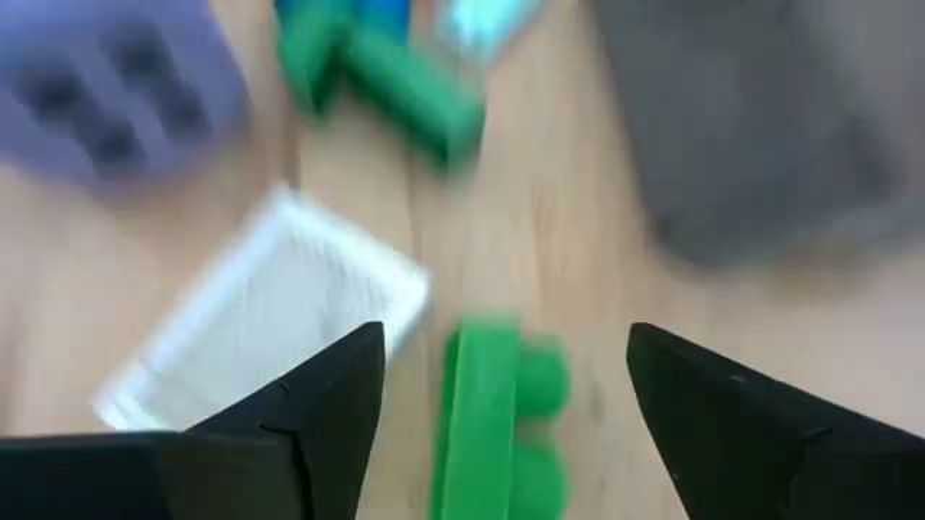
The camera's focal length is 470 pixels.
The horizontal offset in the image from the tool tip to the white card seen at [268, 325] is 0.07 m to the left.
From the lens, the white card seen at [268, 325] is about 0.15 m away.
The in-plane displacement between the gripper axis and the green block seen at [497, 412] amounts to 0.00 m to the left and 0.03 m down.
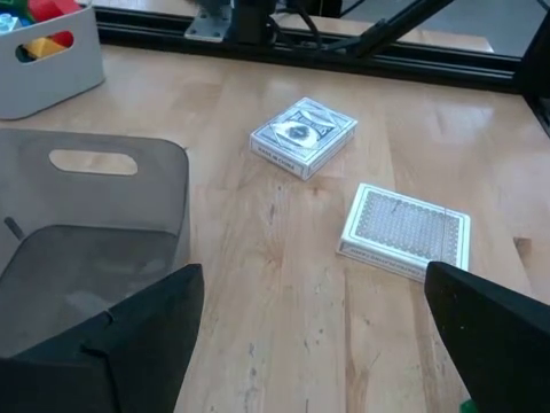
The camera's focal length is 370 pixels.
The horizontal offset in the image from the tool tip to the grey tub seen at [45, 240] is 0.18 m to the left.
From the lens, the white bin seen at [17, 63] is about 0.33 m away.
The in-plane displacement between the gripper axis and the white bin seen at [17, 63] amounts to 0.25 m to the left and 0.07 m up.
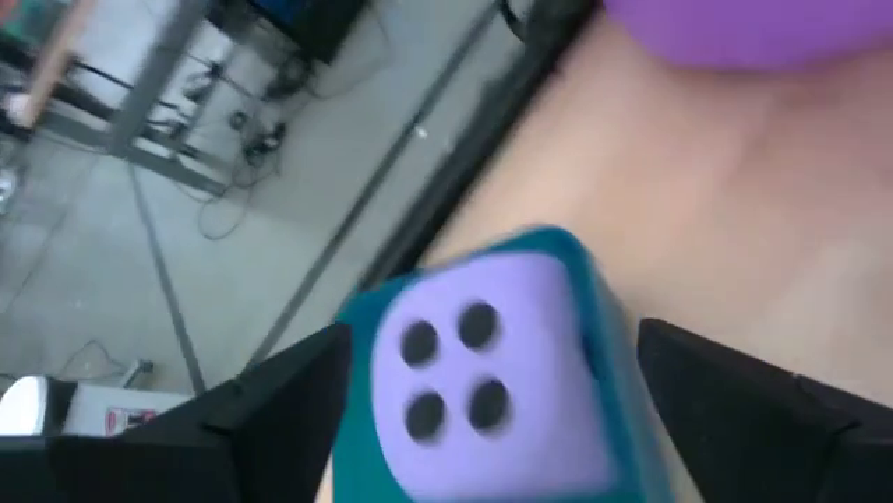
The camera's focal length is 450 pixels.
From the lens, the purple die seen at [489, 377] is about 0.14 m away.
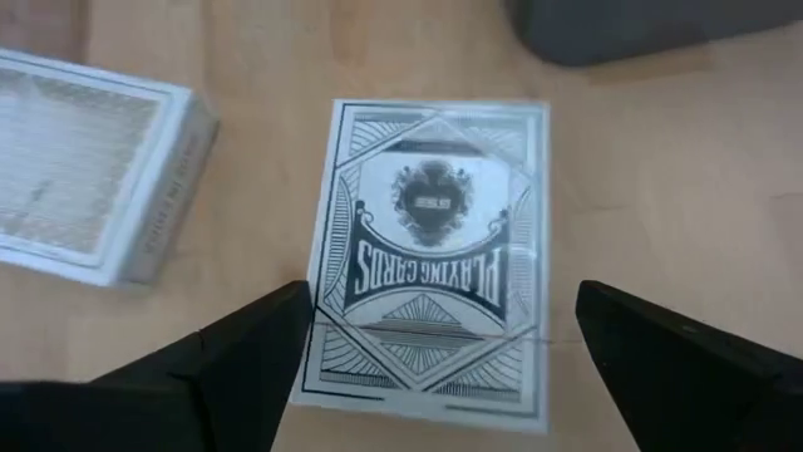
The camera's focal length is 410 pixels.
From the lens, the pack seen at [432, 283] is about 0.11 m away.
